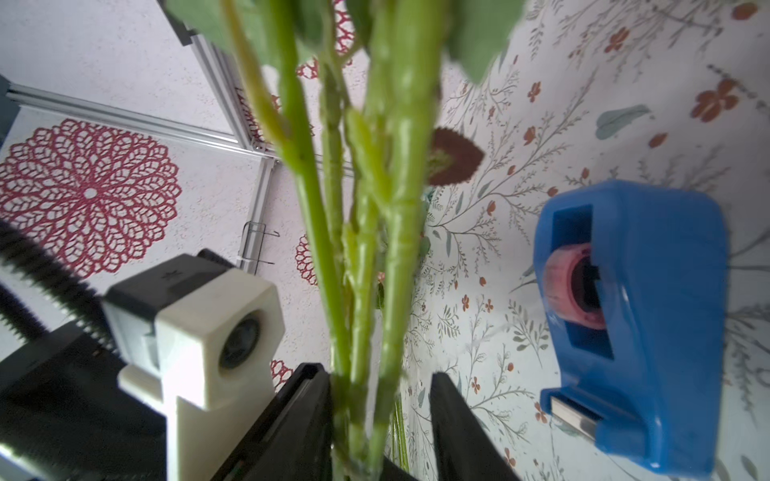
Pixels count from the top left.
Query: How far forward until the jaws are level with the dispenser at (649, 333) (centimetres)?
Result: 1.8 cm
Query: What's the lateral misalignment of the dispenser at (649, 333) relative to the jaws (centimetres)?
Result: 10.7 cm right
